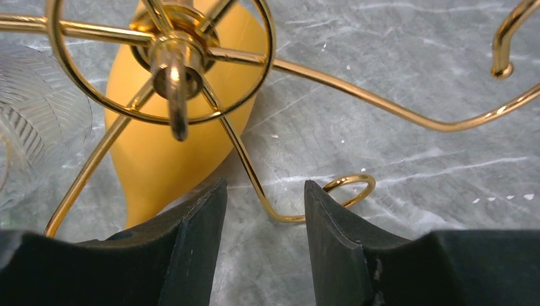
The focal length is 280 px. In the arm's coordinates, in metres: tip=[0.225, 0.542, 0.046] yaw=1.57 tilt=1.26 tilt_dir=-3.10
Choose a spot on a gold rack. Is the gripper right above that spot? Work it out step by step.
Gold rack: pixel (162, 43)
Where the gripper would land: (264, 186)
Gap right in the image ≈ -0.011 m
Gap up in the image ≈ 0.013 m
Image right, in the arm's axes = (cos(yaw), sin(yaw)) = (cos(1.57), sin(1.57)) = (0.001, 1.000)
Image up, in the arm's axes = (-sin(yaw), cos(yaw)) = (-1.000, 0.001)
Move = gap right × image right + gap up × image up = -0.011 × (0.001, 1.000) + 0.013 × (-1.000, 0.001) = (-0.013, -0.011) m
Goal = tip + move = (0.225, 0.542) + (-0.013, -0.011) = (0.212, 0.531) m
Length of the move = √((-0.013)² + (-0.011)²) = 0.017 m
Lined up (within 0.02 m)? 0.017 < 0.02, so yes
